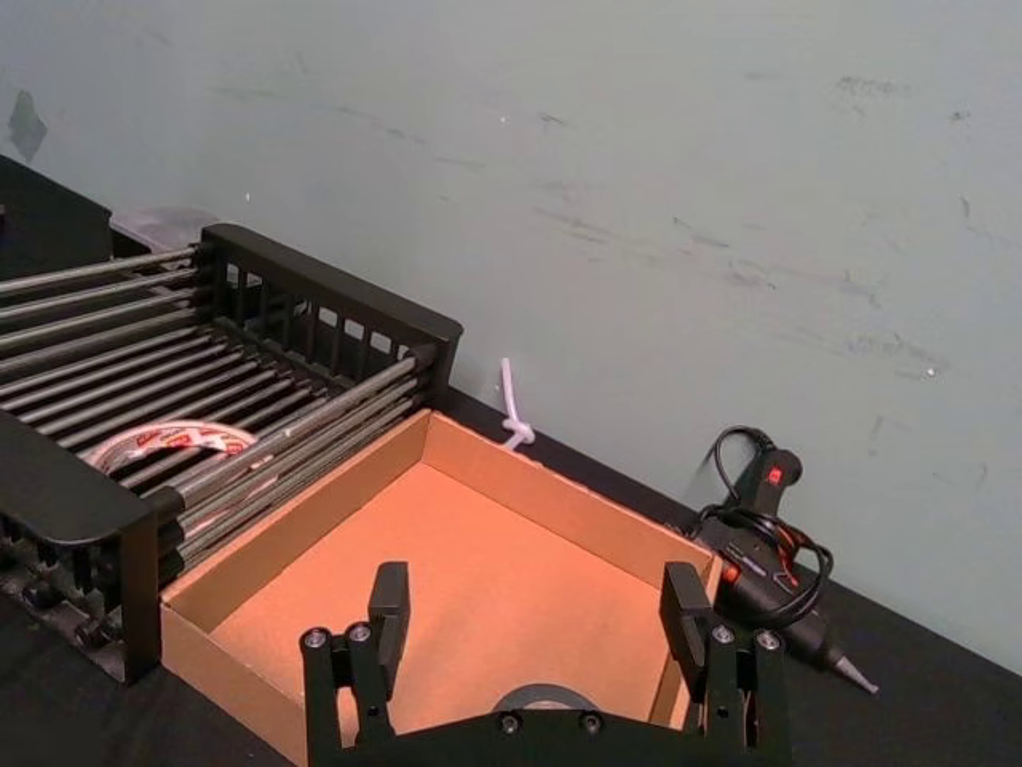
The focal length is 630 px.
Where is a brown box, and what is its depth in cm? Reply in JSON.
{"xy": [534, 574], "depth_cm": 36.0}
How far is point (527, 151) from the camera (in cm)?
43.4
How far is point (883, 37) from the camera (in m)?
0.330
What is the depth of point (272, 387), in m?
0.432
